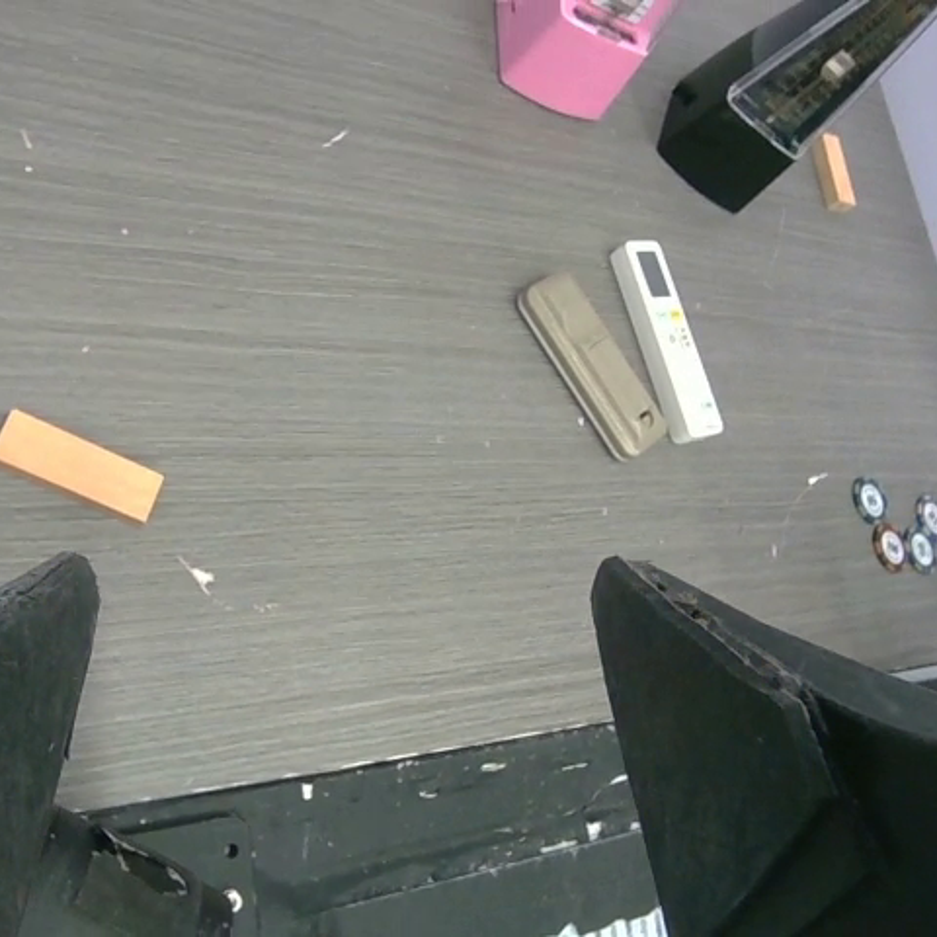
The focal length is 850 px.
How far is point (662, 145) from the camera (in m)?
0.685
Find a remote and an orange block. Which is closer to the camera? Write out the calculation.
Remote: at (658, 317), depth ≈ 59.8 cm
Orange block: at (49, 453), depth ≈ 38.5 cm
Compare the depths: 38.5 < 59.8
Answer: orange block
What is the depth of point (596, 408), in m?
0.561
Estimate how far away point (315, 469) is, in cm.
46.0
